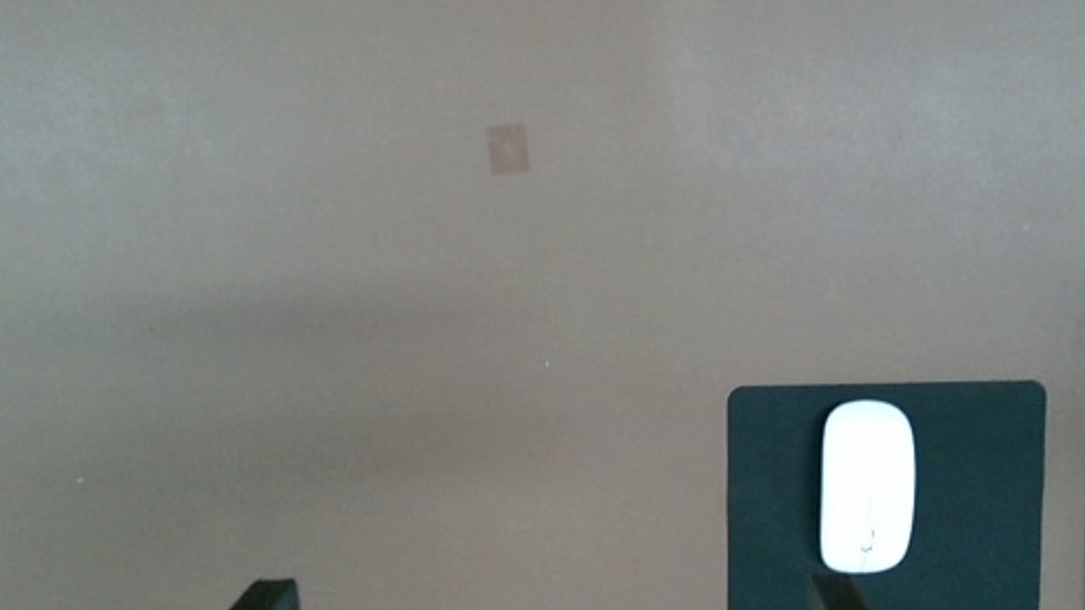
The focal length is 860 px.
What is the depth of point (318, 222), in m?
0.540
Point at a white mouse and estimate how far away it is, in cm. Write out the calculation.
Location: (868, 451)
Opposite edges: (865, 573), (870, 400)
Apparent size = √((870 - 865)² + (573 - 400)²) = 173 px
Real size ≈ 11.4 cm
Depth = focal length × real size / apparent size = 860 × 11.4 / 173 = 56.7 cm
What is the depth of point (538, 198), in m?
0.542
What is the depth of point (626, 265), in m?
0.546
